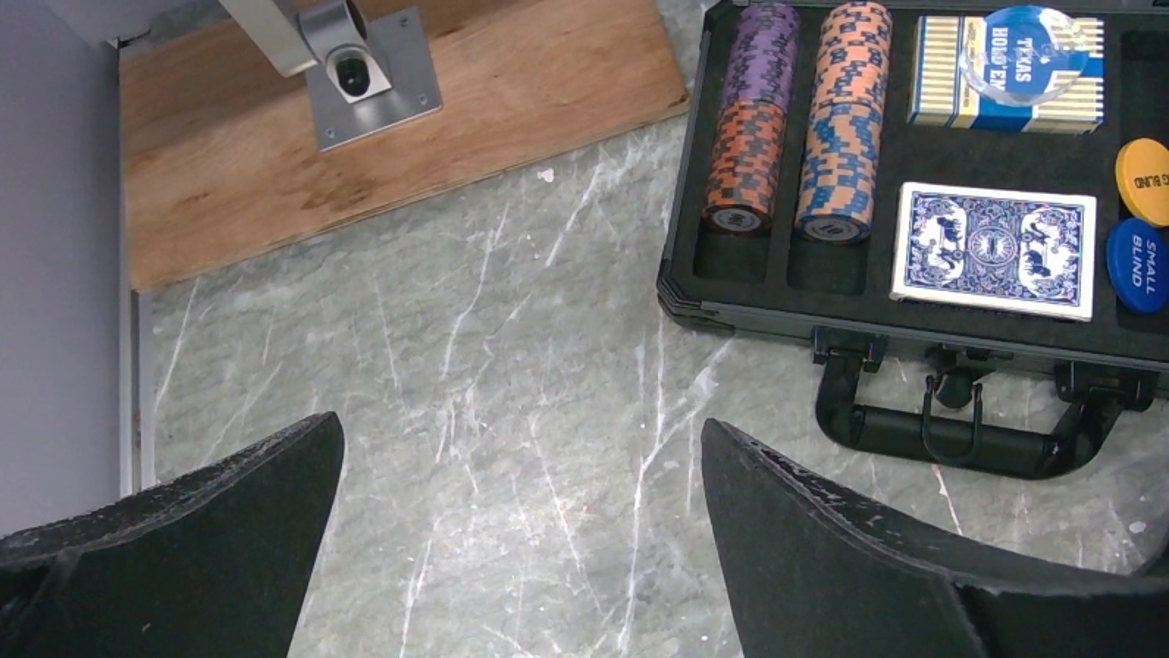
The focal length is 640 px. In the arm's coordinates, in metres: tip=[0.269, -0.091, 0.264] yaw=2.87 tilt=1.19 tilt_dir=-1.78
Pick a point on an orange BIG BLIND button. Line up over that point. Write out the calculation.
Orange BIG BLIND button: at (1135, 176)
Spot straight below the gripper: (604, 506)
Gap right in the image ≈ 0.283 m
Gap up in the image ≈ 0.159 m
Image right, in the arm's axes = (cos(yaw), sin(yaw)) = (cos(2.87), sin(2.87)) = (-0.963, 0.268)
Image up, in the arm's axes = (-sin(yaw), cos(yaw)) = (-0.268, -0.963)
Move = gap right × image right + gap up × image up = 0.283 × (-0.963, 0.268) + 0.159 × (-0.268, -0.963) = (-0.315, -0.077) m
Target = tip + move = (0.269, -0.091) + (-0.315, -0.077) = (-0.046, -0.168) m
Distance to move = √((-0.315)² + (-0.077)²) = 0.324 m
Lined up before moving (within 0.02 m)? 0.324 ≥ 0.02, so no
